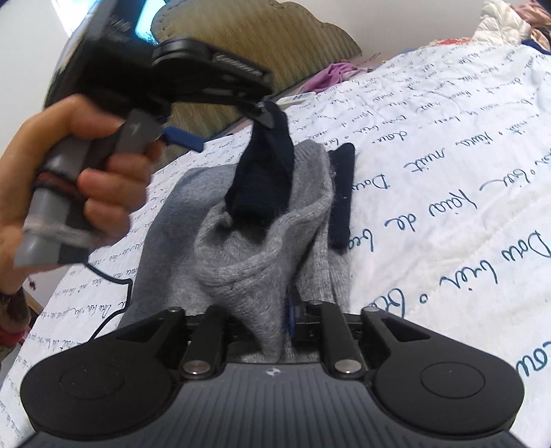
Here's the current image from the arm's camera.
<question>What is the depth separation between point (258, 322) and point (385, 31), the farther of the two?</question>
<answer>126.8 cm</answer>
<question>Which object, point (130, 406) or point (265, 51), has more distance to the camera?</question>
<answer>point (265, 51)</answer>
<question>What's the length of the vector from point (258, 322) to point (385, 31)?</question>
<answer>215.0 cm</answer>
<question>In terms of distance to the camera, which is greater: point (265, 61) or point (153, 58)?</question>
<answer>point (265, 61)</answer>
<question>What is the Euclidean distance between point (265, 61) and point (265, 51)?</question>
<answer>6.2 cm</answer>
